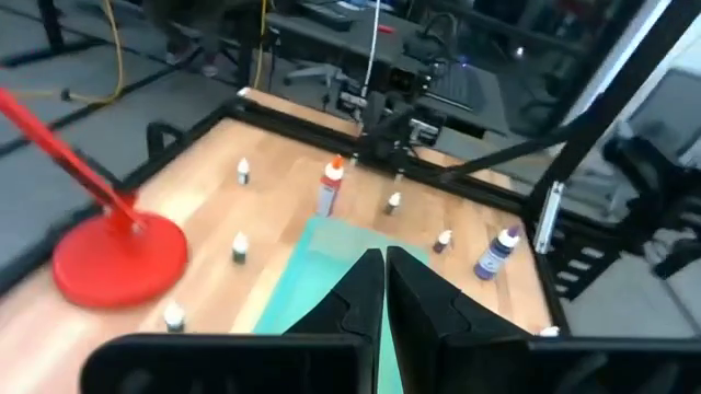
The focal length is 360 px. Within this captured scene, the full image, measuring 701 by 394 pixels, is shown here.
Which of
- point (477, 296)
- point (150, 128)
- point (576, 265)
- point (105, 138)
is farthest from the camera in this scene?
point (105, 138)

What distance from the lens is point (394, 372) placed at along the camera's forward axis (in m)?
0.448

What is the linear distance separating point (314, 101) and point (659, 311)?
9.033 ft

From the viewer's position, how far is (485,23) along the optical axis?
3.124 meters

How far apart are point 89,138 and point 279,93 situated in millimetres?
1468

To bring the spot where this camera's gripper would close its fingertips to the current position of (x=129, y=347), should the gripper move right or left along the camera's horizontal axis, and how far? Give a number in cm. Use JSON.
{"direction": "left", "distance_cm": 3.2}

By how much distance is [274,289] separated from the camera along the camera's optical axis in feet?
1.621

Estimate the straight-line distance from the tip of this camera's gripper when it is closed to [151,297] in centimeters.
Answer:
41.7

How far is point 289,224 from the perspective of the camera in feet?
1.957

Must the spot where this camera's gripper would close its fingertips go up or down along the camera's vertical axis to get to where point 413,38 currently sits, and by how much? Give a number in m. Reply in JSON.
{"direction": "up", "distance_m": 0.307}

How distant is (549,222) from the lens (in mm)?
737

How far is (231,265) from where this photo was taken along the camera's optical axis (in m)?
0.504

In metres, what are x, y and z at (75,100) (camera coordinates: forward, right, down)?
(2.125, -1.689, -0.609)

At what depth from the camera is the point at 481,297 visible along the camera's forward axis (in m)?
0.587

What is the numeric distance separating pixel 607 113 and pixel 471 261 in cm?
36.5

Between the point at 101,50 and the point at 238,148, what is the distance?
280.6 cm

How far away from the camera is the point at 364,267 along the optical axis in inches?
3.42

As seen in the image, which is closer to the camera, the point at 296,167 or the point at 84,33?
the point at 296,167

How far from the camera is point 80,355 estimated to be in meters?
0.369

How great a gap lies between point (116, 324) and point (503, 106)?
118.5 cm

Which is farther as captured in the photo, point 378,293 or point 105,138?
point 105,138

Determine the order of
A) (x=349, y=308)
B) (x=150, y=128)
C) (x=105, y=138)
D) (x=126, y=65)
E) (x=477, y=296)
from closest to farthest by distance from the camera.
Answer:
(x=349, y=308), (x=477, y=296), (x=150, y=128), (x=105, y=138), (x=126, y=65)

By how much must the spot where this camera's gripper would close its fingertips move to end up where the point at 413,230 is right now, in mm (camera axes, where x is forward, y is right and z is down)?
(563, 103, 37)

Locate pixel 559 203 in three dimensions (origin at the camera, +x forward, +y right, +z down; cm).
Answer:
(74.6, 43.4, 0.5)

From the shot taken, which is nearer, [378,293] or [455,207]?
[378,293]

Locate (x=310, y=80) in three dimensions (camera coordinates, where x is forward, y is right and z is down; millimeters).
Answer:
(3364, -412, -1142)

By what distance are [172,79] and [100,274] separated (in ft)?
8.738
